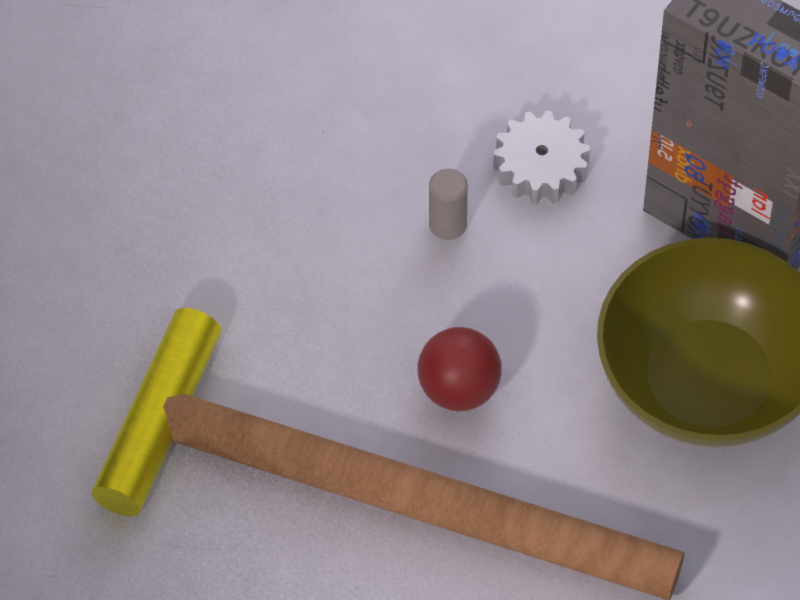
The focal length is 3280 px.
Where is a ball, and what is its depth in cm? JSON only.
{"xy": [459, 369], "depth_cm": 164.3}
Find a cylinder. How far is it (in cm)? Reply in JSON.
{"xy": [448, 204], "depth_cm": 169.8}
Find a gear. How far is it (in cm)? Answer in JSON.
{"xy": [541, 157], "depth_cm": 173.9}
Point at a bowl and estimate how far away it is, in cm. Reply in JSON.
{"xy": [705, 341], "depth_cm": 169.2}
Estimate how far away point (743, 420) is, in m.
1.666
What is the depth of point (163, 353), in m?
1.666
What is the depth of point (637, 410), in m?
1.629
